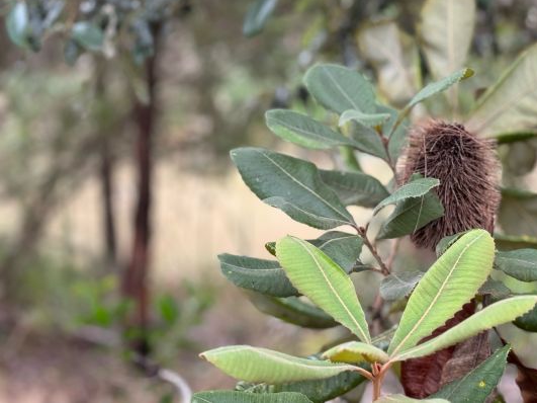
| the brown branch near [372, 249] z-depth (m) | 0.86 |
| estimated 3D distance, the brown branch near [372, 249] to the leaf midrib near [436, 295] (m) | 0.13 |
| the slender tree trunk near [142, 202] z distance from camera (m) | 3.66 |
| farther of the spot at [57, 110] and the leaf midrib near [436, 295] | spot at [57, 110] |
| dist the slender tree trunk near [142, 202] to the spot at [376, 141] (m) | 2.80 |
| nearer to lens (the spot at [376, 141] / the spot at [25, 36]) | spot at [376, 141] |
